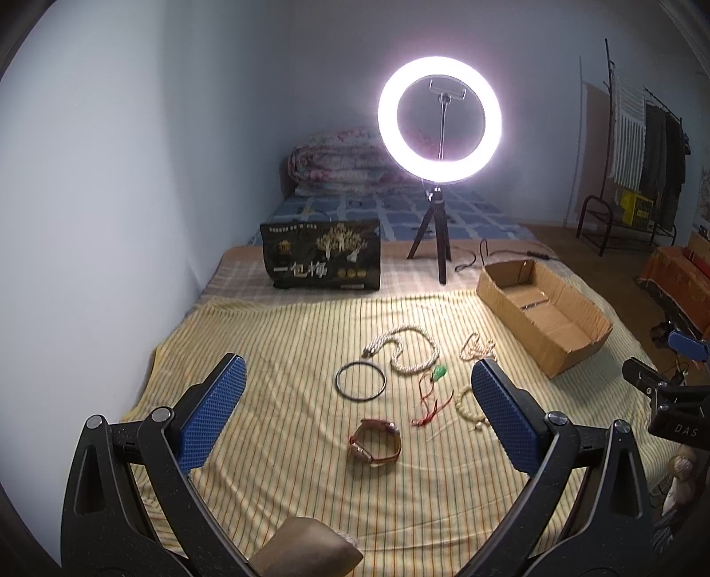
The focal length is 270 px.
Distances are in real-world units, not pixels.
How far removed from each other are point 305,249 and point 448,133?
37.0cm

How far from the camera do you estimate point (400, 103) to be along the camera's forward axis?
44.6 cm

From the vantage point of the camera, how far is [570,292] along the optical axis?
0.42 metres

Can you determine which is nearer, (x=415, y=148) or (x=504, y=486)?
(x=504, y=486)

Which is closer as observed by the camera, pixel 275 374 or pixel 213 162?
pixel 275 374

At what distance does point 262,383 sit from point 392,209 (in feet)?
2.86

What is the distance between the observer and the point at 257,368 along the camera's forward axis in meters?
0.38

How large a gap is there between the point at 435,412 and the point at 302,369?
0.20 meters

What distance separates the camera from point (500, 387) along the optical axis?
0.268 feet

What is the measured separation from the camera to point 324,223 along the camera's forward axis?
0.50 meters

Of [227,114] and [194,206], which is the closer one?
[194,206]

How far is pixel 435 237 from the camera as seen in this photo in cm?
81.2

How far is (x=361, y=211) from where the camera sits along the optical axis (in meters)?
1.04

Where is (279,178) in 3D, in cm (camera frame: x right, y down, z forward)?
(-35.3, -47.3, 118.2)

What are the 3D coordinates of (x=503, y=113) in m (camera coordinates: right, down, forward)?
(1.031, -1.159, 1.436)

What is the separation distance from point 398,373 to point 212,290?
439 millimetres

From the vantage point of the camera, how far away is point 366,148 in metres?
1.16

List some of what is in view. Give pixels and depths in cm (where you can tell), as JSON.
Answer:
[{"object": "brown-strapped watch", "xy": [375, 446], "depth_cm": 28.0}, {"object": "black printed bag", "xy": [322, 262], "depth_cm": 53.4}, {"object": "dark bangle", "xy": [360, 382]}, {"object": "small bead chain", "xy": [477, 346]}, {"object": "tripod", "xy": [441, 235], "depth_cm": 56.4}, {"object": "white bead necklace", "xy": [411, 353]}]
